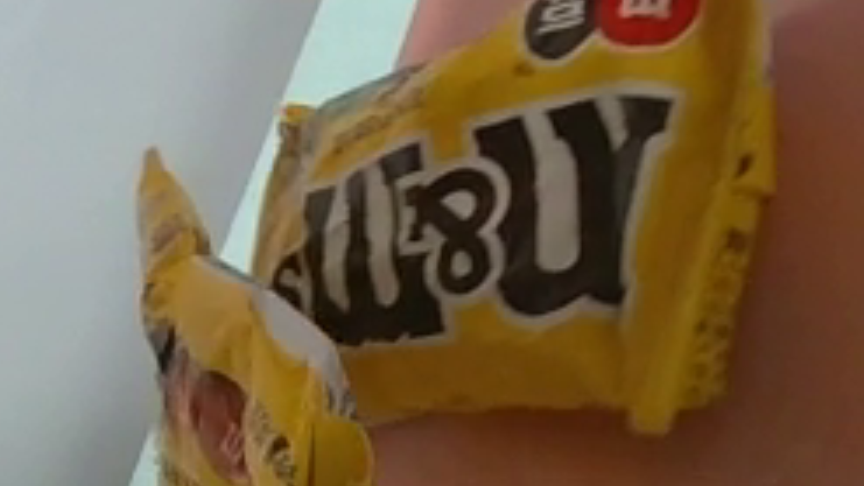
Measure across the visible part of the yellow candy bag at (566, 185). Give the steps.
Real size ≈ 5.1 cm
Endpoints: (479, 40), (699, 405)
Size in pixels = √((699 - 479)² + (405 - 40)²) = 426 px
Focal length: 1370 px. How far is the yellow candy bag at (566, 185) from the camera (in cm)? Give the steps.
Depth = focal length × real size / size in pixels = 1370 × 5.1 / 426 = 16.4 cm
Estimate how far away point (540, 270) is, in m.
0.158
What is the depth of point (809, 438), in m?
0.150
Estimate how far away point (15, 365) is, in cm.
83.7
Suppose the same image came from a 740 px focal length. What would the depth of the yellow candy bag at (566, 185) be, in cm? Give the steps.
Depth = focal length × real size / size in pixels = 740 × 5.1 / 426 = 8.9 cm
